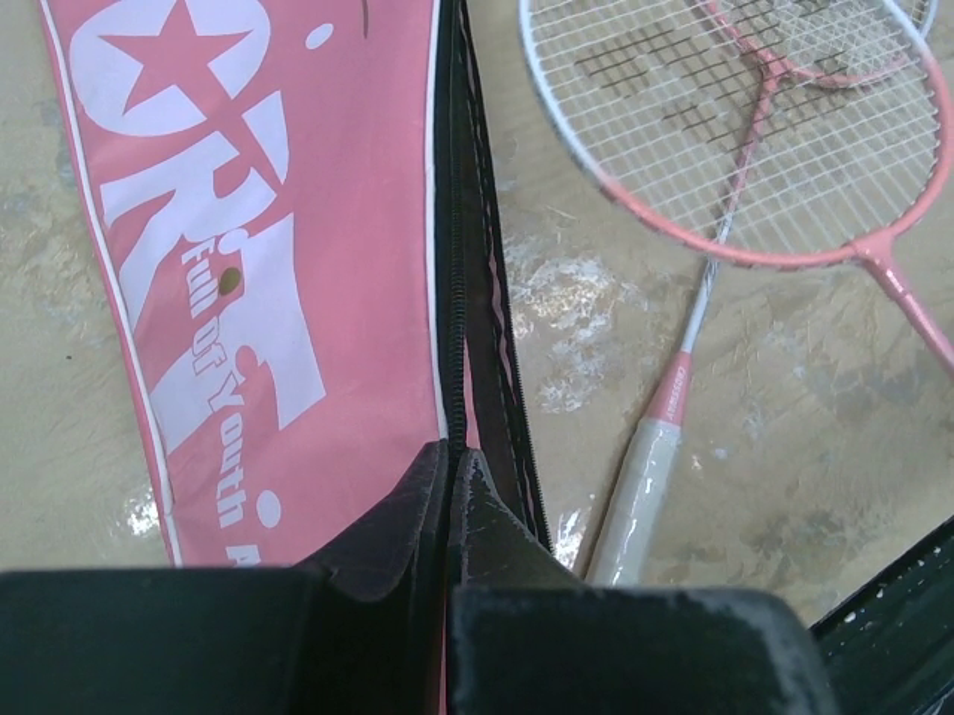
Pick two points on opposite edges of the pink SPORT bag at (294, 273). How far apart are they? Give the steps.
True size ~ 21.0 cm
Edges: (112, 302), (499, 242)
Apparent size = sqrt((499 - 112)**2 + (302 - 242)**2) = 392 px
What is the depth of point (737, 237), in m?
0.36
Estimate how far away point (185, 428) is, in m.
0.26
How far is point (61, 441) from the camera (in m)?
0.28
